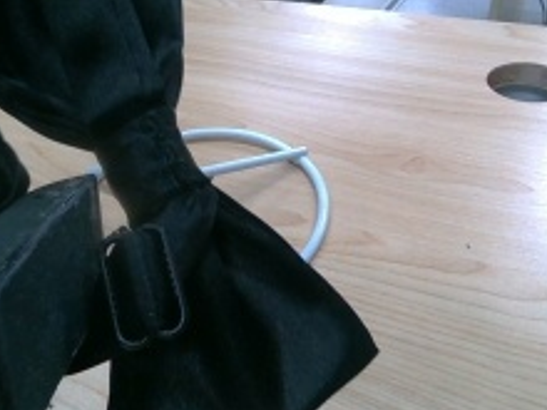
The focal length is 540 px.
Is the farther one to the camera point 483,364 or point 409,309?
point 409,309

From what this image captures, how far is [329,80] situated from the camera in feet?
1.166

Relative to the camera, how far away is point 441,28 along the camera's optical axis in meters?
0.393

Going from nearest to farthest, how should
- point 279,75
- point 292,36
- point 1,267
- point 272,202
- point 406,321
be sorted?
point 1,267
point 406,321
point 272,202
point 279,75
point 292,36

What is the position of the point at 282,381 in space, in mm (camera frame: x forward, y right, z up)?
(92, 2, -29)

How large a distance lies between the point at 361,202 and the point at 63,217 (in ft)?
0.650

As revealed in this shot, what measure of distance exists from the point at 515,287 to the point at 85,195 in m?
0.186

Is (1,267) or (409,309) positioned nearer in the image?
(1,267)

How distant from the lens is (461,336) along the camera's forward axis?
0.673 ft

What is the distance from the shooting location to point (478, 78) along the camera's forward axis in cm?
33.7

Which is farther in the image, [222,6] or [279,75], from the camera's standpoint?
[222,6]

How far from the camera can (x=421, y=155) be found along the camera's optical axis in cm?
28.7

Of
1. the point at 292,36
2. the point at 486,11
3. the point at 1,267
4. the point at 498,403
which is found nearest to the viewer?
the point at 1,267

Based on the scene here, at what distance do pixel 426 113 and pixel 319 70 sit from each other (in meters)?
0.086

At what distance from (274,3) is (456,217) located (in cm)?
29.3

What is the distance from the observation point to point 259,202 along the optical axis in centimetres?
27.2

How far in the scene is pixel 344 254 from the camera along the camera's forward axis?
0.242 meters

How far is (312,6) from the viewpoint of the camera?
0.449 metres

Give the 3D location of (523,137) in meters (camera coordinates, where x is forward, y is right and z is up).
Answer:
(0.289, 0.136, 0.037)

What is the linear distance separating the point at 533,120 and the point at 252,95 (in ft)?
0.560

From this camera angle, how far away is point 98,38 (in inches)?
4.29

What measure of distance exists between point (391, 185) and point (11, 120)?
0.257m

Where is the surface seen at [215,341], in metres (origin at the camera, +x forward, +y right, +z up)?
(0.093, -0.010, -0.023)
